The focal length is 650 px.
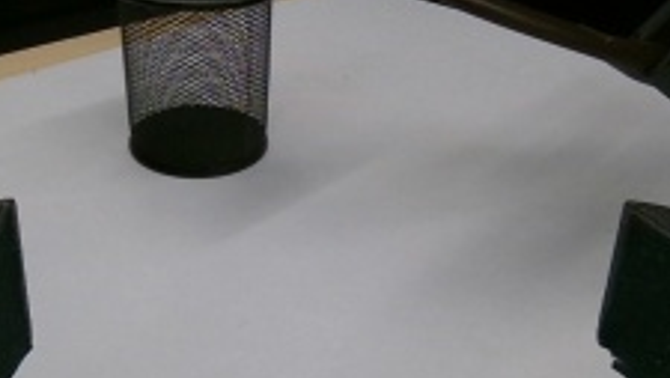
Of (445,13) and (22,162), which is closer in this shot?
(22,162)

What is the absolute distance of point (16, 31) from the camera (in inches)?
43.96

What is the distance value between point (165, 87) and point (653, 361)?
28.3 centimetres

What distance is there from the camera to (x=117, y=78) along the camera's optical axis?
46.5cm

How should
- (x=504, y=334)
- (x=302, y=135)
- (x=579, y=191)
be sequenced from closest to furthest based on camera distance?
1. (x=504, y=334)
2. (x=579, y=191)
3. (x=302, y=135)

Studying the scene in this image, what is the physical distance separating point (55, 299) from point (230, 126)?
0.440 ft

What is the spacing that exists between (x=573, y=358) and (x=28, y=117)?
344 mm

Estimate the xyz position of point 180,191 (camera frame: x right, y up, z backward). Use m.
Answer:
(-0.085, -0.002, -0.346)

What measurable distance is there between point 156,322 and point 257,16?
0.161 meters

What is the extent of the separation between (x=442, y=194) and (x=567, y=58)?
277 mm

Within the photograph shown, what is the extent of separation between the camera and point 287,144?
40.2cm

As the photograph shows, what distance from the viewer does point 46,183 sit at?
341 millimetres

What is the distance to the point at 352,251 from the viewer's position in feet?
1.036

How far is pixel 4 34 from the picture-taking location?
1.102 m

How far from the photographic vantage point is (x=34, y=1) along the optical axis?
1259mm

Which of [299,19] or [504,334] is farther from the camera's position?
[299,19]

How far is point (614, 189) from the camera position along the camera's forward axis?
0.392 meters

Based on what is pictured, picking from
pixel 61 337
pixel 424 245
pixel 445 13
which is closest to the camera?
pixel 61 337

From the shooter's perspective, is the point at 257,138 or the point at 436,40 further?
the point at 436,40

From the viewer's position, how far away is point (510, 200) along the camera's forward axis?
1.210 feet

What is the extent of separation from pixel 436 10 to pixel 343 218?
0.397m

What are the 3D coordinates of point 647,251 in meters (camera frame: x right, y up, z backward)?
(0.043, -0.009, -0.094)

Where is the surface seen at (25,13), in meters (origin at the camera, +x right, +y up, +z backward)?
(-0.588, 0.334, -1.192)
